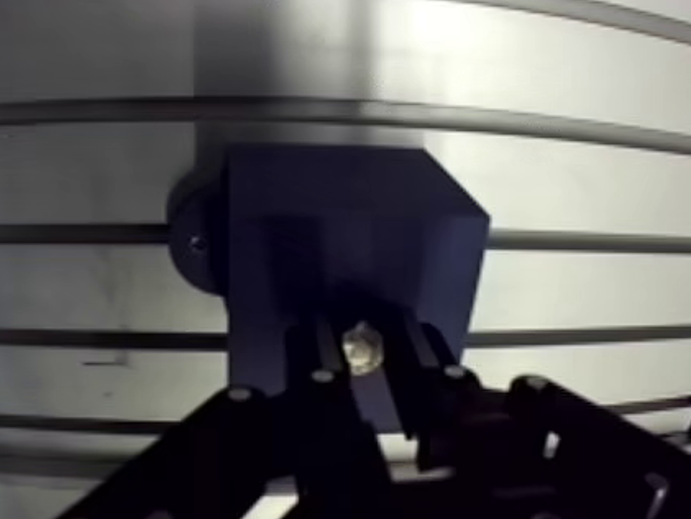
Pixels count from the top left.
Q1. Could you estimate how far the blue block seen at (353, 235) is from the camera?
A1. 0.175 m

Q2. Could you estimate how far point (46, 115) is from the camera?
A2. 0.215 m

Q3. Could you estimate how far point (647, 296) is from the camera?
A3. 0.292 m

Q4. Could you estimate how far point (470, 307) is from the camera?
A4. 0.191 m

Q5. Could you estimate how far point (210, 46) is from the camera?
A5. 0.209 m

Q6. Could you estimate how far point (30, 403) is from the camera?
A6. 0.262 m

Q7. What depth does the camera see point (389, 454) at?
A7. 0.307 m

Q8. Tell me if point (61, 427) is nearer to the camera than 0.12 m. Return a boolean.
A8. false

